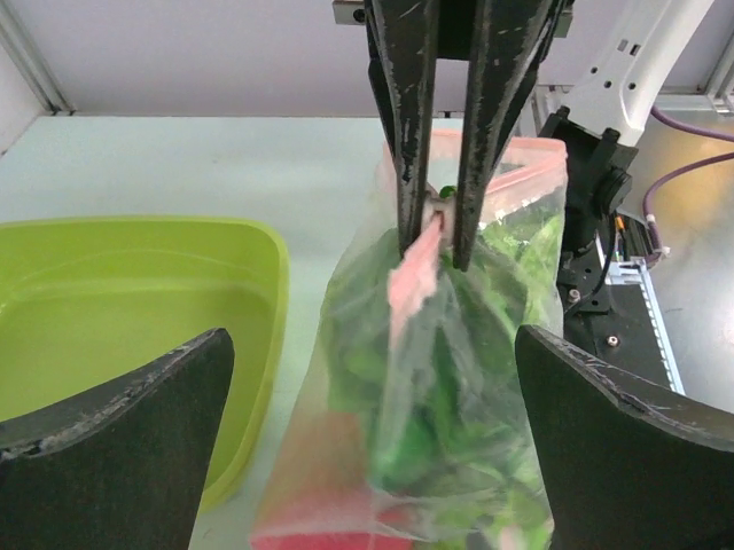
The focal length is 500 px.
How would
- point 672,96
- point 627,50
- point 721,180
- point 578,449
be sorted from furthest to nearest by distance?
point 672,96
point 721,180
point 627,50
point 578,449

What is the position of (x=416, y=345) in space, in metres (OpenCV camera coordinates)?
(0.014, 0.020, 0.139)

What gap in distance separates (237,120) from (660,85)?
21.58 inches

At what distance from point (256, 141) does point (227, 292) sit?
10.52 inches

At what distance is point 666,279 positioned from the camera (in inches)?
19.37

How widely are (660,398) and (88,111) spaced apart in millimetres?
967

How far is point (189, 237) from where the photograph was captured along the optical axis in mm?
495

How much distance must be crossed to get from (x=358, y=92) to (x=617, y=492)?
0.750 meters

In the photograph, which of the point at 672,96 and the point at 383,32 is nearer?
the point at 383,32

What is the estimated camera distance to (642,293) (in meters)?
0.479

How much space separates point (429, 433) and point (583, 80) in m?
0.381

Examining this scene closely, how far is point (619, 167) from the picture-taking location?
41.9 cm

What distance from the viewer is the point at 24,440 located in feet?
0.223

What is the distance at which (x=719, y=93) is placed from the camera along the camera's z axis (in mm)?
670

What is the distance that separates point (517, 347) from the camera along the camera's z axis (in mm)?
148

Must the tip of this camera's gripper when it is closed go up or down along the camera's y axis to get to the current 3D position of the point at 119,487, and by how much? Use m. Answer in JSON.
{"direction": "down", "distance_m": 0.018}

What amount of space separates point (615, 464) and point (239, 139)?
68.7 cm

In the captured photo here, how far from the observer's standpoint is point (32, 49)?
0.762m

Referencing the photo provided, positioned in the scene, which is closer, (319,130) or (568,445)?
(568,445)

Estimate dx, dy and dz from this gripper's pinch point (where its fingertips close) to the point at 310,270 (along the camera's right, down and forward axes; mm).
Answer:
(-63, -24, 387)

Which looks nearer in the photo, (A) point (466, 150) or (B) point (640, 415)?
(B) point (640, 415)

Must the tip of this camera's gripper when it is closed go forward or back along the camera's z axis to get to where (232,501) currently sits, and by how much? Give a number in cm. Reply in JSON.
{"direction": "forward", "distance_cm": 24.2}

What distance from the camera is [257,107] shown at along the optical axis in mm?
803

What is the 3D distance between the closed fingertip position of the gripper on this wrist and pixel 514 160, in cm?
9.9

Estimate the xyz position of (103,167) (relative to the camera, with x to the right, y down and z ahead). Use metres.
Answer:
(-0.360, -0.147, 0.680)

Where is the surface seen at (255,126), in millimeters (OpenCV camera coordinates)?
(-161, -214, 713)

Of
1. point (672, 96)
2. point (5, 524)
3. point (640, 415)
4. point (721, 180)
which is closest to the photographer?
point (5, 524)
